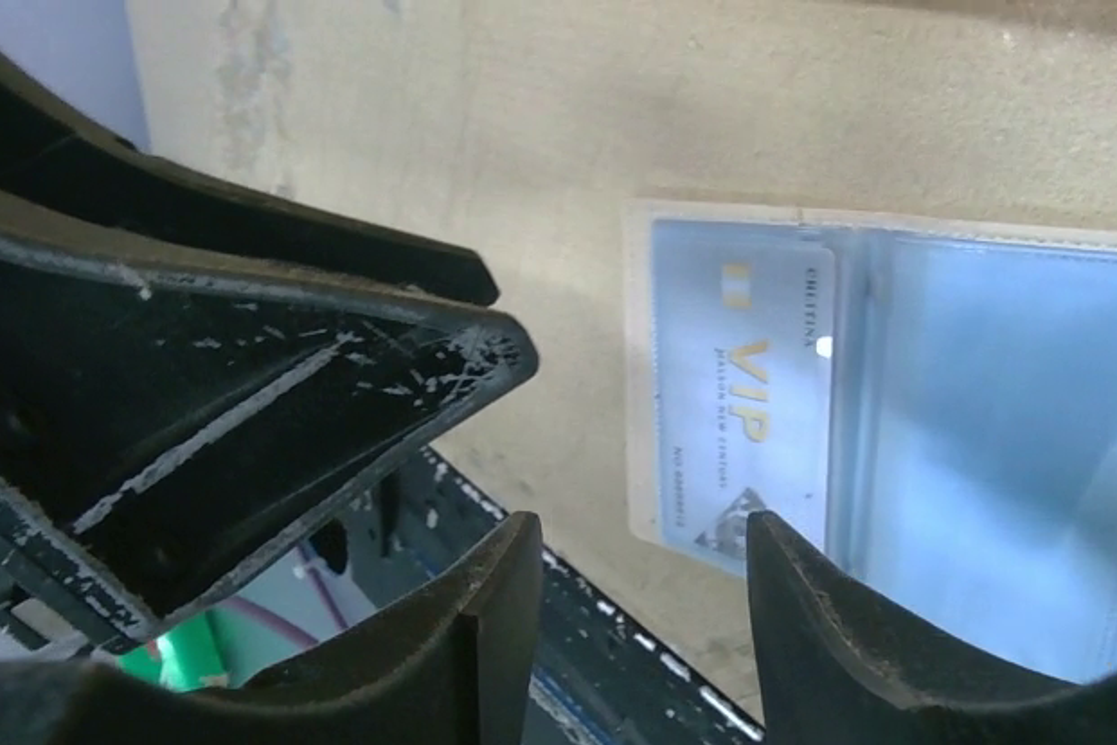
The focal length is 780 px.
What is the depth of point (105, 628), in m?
0.124
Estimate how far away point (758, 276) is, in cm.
19.2
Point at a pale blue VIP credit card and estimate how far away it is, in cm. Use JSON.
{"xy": [745, 278], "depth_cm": 19.5}
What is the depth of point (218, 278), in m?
0.119
